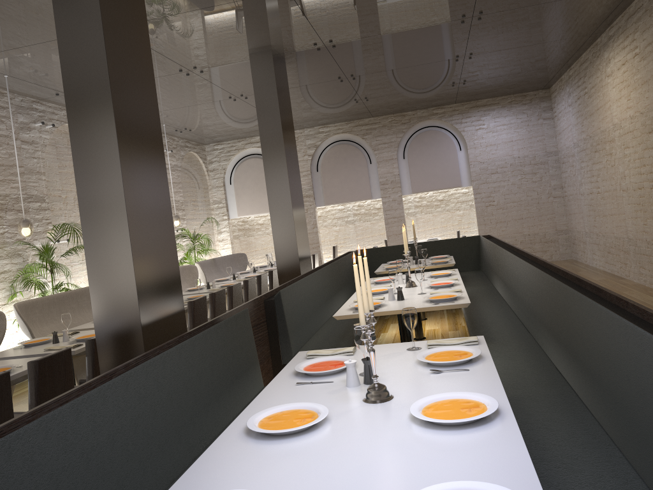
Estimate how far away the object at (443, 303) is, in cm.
451.0
